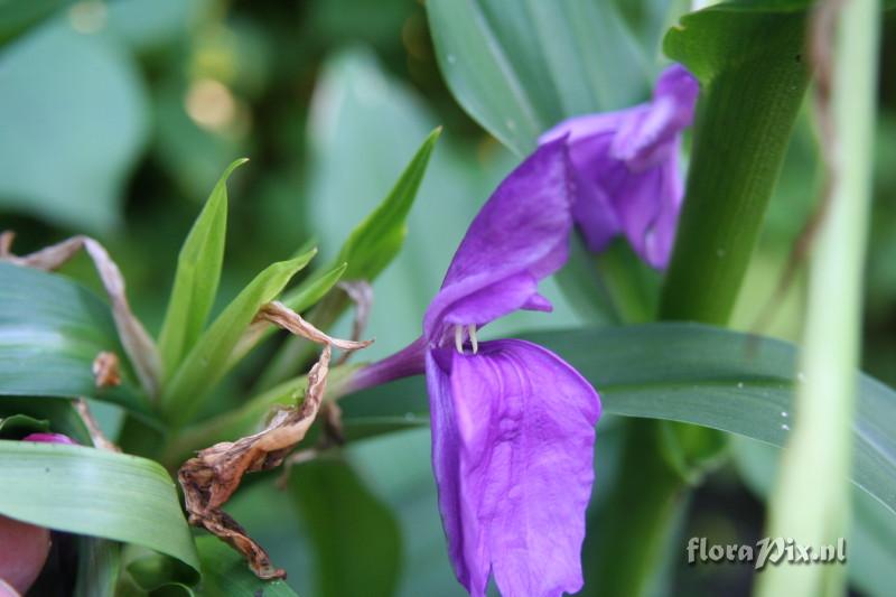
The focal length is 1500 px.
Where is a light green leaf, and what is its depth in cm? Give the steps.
Location: (363, 253)
Edges: (271, 385), (439, 128)
Span in the image = √((439 - 271)² + (385 - 128)²) = 307 px
Real span ≈ 4.3 cm
Depth = focal length · real span / span in the image = 1500 · 4.3 / 307 = 21.0 cm
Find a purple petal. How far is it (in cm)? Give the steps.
Location: (632, 168)
Edges: (603, 249), (665, 70)
Span in the image = √((665 - 603)² + (249 - 70)²) = 189 px
Real span ≈ 2.8 cm
Depth = focal length · real span / span in the image = 1500 · 2.8 / 189 = 22.2 cm
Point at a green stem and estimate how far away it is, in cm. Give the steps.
Location: (706, 253)
Edges: (630, 594), (759, 11)
Span in the image = √((759 - 630)² + (594 - 11)²) = 597 px
Real span ≈ 8.4 cm
Depth = focal length · real span / span in the image = 1500 · 8.4 / 597 = 21.1 cm
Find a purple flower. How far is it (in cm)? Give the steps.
Location: (505, 397)
Edges: (505, 182), (509, 595)
Span in the image = √((509 - 505)² + (595 - 182)²) = 413 px
Real span ≈ 5.0 cm
Depth = focal length · real span / span in the image = 1500 · 5.0 / 413 = 18.2 cm
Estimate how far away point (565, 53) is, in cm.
25.2
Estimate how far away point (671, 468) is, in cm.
24.5
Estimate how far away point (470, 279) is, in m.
0.18
